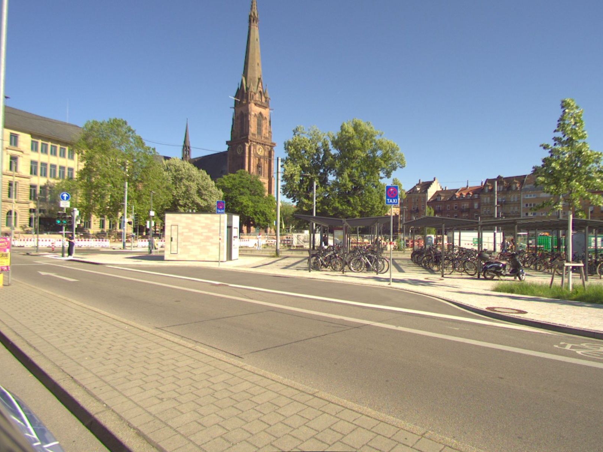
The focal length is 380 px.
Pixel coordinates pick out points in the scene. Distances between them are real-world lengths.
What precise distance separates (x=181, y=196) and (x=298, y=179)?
80.0 ft

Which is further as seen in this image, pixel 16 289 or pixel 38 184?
pixel 38 184

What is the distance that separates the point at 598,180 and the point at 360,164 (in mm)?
51865

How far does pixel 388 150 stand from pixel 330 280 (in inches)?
1865

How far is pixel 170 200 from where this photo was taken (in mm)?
67651

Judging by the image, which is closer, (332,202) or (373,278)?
(373,278)

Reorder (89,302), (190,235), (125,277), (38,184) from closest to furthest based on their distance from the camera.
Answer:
(89,302)
(125,277)
(190,235)
(38,184)

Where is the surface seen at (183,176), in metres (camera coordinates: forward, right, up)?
(73.84, -22.68, 9.42)

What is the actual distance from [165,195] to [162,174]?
140 inches

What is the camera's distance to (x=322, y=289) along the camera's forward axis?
11338mm

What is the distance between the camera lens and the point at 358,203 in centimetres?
5656

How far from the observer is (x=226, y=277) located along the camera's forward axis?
14717mm

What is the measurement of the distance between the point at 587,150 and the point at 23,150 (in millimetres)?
82619

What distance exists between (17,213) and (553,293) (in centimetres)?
8101

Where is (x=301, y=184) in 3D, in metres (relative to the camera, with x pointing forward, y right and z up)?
(68.50, 0.02, 7.42)

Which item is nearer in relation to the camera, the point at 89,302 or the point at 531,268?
the point at 89,302

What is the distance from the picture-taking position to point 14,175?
67620 millimetres

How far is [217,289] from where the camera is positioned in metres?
11.3

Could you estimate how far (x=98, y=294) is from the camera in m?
9.85

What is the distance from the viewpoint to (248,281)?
13.4m

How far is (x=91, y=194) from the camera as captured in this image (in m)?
63.4

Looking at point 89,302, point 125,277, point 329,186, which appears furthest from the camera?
point 329,186

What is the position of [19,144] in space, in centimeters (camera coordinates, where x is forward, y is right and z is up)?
(6848, -4954, 1402)
